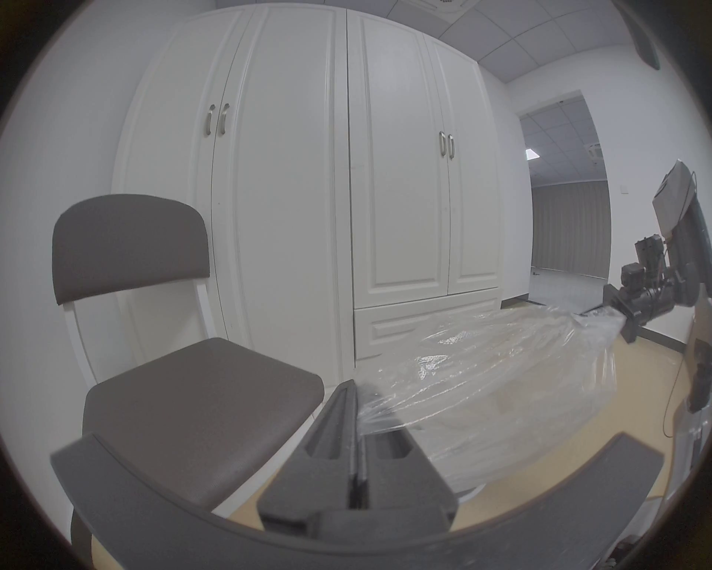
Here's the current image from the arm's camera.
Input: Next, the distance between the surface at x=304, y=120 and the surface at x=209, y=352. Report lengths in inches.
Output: 26.1 in
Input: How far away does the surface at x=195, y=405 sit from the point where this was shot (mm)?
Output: 198 mm
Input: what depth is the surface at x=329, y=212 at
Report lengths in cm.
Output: 53.0 cm
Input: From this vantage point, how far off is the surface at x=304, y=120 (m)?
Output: 0.448 m
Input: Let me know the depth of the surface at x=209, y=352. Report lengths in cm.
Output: 34.5 cm
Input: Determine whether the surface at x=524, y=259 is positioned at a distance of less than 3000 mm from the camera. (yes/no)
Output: yes
